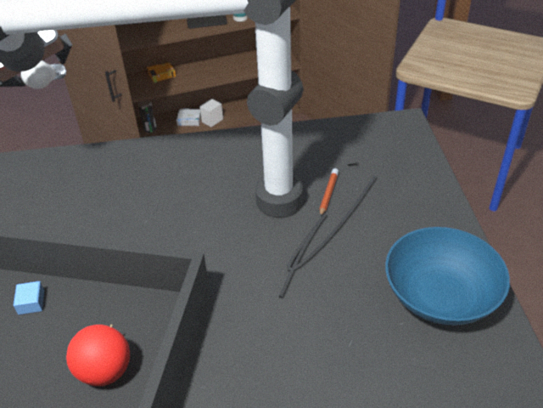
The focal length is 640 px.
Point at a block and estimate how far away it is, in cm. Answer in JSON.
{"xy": [29, 297], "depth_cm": 84.3}
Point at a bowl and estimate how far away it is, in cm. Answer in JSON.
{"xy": [447, 275], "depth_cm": 87.2}
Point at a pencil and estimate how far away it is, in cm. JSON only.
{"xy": [328, 191], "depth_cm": 99.2}
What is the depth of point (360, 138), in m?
1.100
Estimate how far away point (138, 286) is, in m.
0.877
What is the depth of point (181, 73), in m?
2.541
